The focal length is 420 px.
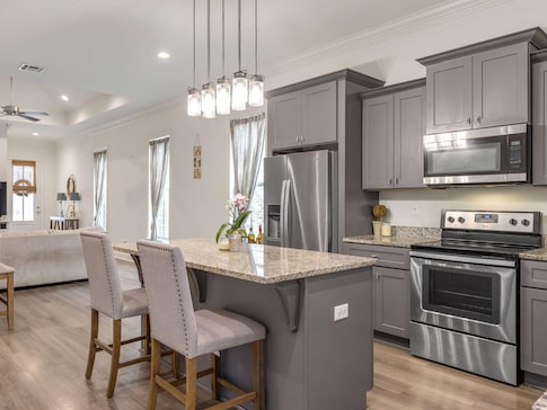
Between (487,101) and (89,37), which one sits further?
(89,37)

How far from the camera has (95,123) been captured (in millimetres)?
8830

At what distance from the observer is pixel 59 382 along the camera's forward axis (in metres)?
2.89

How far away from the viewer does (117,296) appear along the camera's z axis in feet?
8.63

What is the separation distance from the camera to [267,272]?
6.82ft

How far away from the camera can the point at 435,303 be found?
338 centimetres

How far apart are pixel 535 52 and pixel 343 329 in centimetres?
244

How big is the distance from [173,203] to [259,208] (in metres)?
2.17

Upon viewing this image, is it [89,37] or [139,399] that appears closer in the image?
[139,399]

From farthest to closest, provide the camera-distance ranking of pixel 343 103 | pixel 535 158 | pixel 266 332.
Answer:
pixel 343 103 > pixel 535 158 > pixel 266 332

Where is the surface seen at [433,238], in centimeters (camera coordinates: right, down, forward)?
(145, 30, 395)

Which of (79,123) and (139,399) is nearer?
(139,399)

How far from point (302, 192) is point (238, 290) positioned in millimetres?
1770

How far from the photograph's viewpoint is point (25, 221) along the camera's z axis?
1076 centimetres

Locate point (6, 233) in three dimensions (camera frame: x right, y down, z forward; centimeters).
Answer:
(-363, 39, 553)

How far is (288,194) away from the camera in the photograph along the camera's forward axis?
4.35 metres

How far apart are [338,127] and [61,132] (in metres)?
8.20

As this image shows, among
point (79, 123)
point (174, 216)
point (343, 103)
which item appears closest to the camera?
point (343, 103)

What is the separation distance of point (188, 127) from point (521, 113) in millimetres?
4798

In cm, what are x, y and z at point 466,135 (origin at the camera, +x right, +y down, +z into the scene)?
(151, -55, 342)

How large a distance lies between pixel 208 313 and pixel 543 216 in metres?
2.67

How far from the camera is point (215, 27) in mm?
4129

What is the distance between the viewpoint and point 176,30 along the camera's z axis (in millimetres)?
4246
